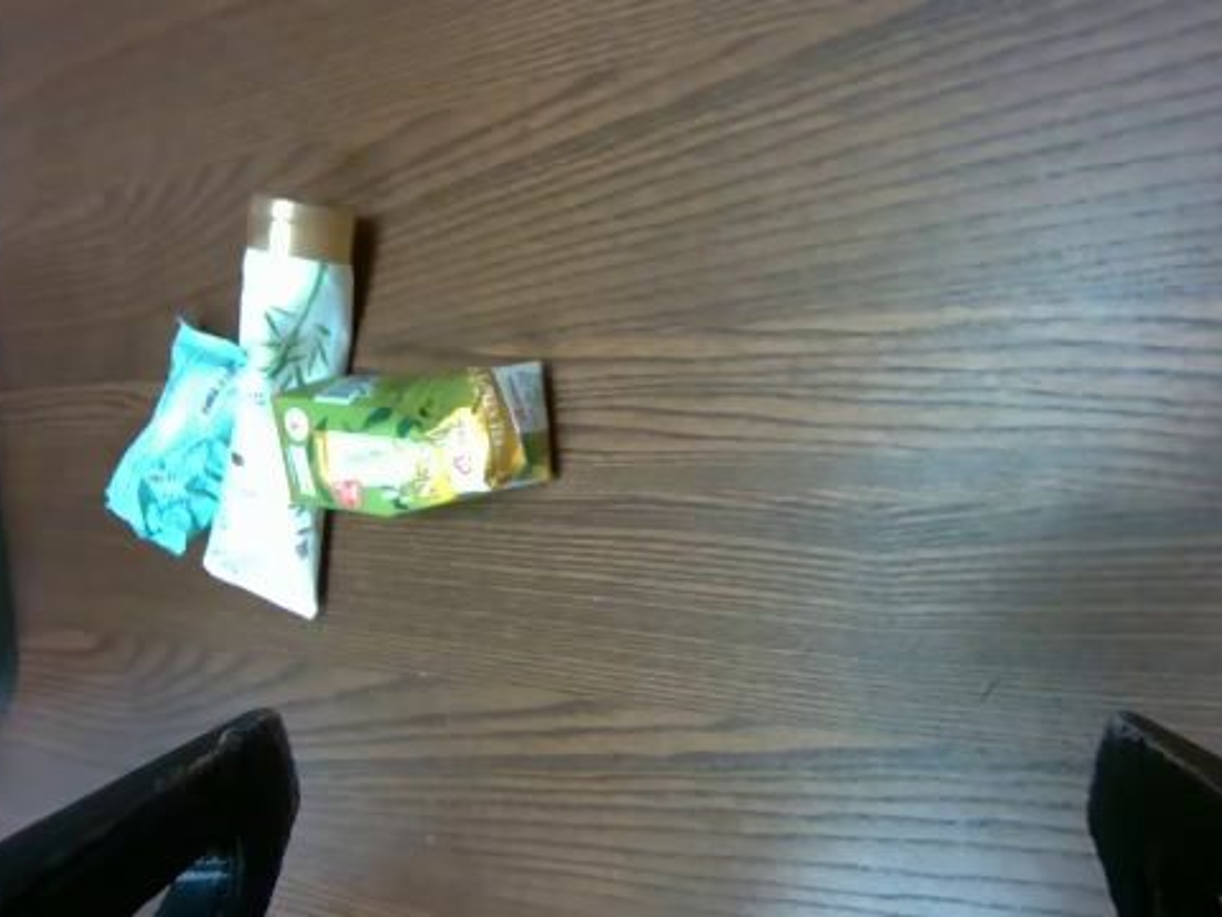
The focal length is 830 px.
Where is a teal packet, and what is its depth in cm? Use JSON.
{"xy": [171, 469], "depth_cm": 44.9}
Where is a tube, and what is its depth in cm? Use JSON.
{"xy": [263, 556], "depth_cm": 43.6}
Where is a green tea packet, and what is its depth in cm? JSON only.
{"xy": [403, 444], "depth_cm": 35.7}
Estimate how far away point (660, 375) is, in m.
0.36
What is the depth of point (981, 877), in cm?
30.3
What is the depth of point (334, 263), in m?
0.41
